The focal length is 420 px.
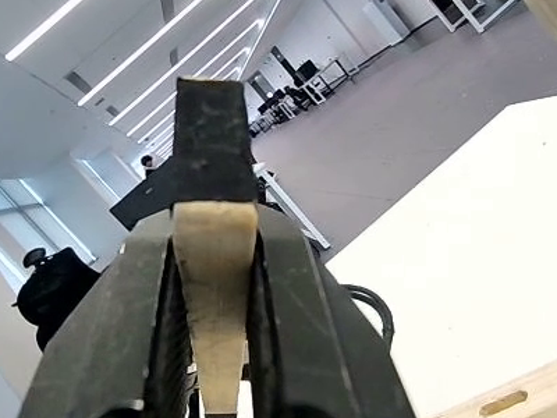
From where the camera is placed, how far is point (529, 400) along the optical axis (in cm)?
30.3

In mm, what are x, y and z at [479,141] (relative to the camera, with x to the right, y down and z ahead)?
(323, -111, 737)

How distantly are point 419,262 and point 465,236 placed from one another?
6.3 cm

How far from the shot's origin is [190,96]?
84mm

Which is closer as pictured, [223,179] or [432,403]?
[223,179]

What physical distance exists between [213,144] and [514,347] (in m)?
0.38

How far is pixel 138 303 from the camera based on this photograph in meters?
0.06

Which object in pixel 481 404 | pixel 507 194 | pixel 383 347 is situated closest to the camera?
pixel 383 347

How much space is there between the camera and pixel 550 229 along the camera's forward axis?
0.46m

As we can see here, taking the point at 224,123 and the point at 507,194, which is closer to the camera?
the point at 224,123

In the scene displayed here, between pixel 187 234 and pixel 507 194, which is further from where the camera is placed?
pixel 507 194

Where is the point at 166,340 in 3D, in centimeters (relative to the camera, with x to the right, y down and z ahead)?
(-1.7, 1.9, 6.2)

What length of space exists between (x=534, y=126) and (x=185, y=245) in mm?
700

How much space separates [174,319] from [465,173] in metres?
0.69

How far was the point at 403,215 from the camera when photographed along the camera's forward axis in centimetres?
71.7

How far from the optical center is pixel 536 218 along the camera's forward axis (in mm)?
488

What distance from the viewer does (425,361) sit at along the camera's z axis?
1.410 feet

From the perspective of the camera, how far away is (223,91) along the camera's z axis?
8.6 centimetres

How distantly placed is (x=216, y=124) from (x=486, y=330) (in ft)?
1.31

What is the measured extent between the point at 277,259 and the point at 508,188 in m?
0.57

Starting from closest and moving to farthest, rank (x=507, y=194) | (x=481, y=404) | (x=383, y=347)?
(x=383, y=347)
(x=481, y=404)
(x=507, y=194)

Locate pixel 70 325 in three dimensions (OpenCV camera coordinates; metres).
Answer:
(-0.031, 0.017, 0.060)

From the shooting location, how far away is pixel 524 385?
0.32 m
